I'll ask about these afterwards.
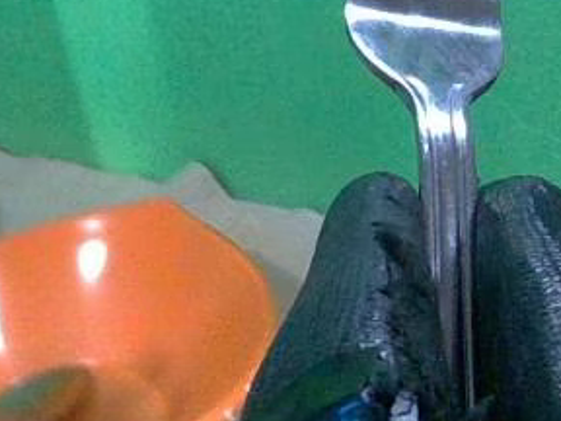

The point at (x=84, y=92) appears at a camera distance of 52 cm.
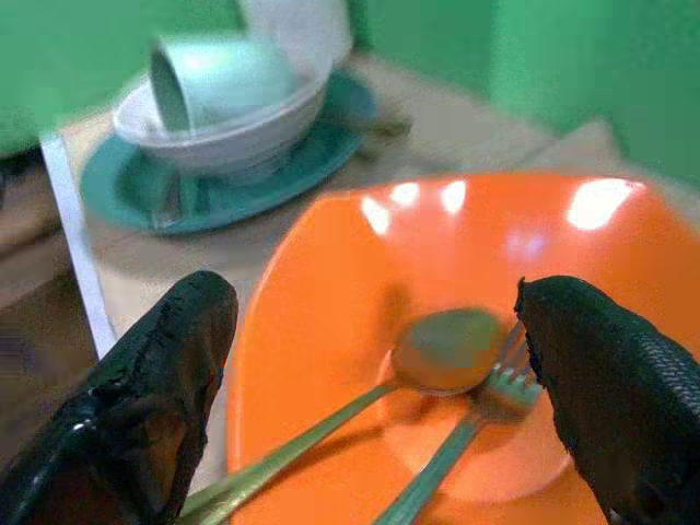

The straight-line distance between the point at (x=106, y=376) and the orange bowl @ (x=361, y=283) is 15 cm.
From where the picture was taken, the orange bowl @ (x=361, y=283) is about 21 cm away.
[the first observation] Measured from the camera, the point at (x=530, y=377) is 6 cm away.
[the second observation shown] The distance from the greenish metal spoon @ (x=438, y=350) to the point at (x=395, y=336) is 2 cm.
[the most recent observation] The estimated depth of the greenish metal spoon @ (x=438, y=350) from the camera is 19 cm.
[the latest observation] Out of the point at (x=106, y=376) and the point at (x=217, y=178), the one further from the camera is the point at (x=217, y=178).
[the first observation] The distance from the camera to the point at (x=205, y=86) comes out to 45 cm.
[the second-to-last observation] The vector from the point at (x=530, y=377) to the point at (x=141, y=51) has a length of 43 cm.
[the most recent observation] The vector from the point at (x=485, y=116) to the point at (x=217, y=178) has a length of 20 cm.
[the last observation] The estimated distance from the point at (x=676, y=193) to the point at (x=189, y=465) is 28 cm.
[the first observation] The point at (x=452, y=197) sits 10 cm from the camera.
